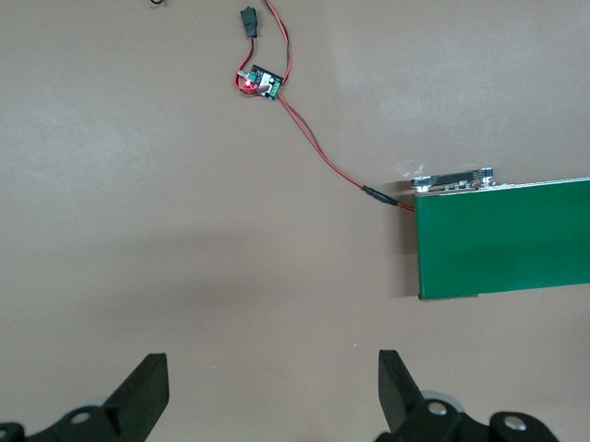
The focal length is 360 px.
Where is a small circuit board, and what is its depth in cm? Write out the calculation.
Pixel: (265, 80)
Opposite edges: (247, 74), (278, 90)
Apparent size = sqrt((278 - 247)^2 + (90 - 74)^2) = 35 px
Physical size ≈ 5.1 cm
Depth = focal length * physical size / apparent size = 360 * 5.1 / 35 = 52.5 cm
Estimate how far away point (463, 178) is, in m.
0.501
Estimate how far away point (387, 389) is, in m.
0.134
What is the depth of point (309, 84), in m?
0.533
